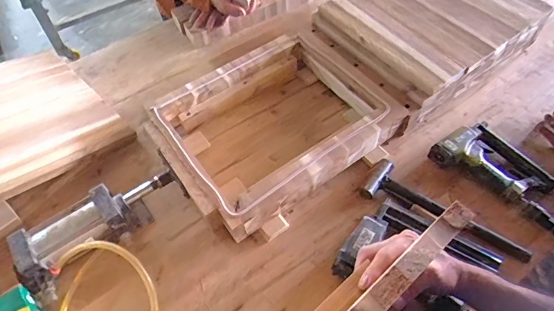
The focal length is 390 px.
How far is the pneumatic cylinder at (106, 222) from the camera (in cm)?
69.7
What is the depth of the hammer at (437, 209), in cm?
70.0
